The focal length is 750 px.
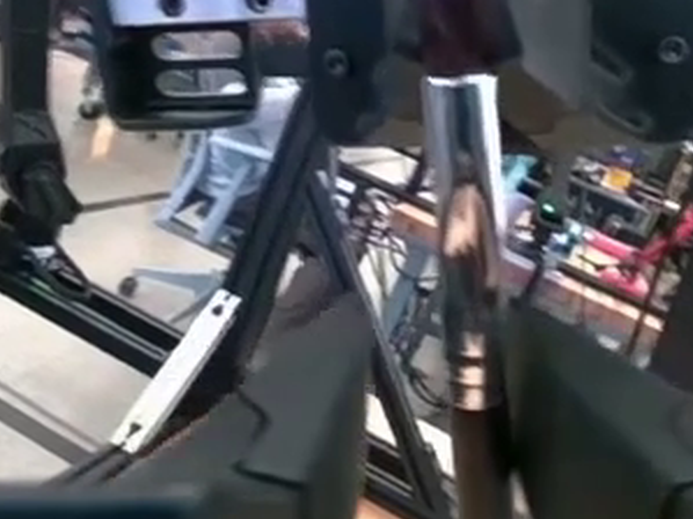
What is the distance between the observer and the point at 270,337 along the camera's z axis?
27.65 inches

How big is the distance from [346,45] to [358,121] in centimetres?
1.5

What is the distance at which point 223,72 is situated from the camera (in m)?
0.177

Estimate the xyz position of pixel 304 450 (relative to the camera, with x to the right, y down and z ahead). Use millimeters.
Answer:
(-3, 16, 65)

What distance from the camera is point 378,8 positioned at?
0.140 m

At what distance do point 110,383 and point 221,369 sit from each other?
1743 mm

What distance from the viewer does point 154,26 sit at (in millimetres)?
166

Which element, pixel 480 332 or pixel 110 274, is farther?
pixel 110 274

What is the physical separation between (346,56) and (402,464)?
0.548 meters

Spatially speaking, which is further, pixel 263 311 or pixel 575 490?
pixel 263 311

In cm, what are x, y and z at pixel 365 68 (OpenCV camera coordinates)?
(0.4, -3.7, 14.4)

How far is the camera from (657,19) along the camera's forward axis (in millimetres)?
126

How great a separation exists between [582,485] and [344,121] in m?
0.090

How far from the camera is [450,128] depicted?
86 mm

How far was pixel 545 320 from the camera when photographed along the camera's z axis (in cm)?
9.5

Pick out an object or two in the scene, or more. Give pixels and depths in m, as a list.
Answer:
- thin brush (462, 293): 0.092 m

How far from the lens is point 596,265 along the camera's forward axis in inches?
80.65

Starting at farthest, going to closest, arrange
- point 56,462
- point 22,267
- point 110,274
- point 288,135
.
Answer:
1. point 110,274
2. point 56,462
3. point 22,267
4. point 288,135
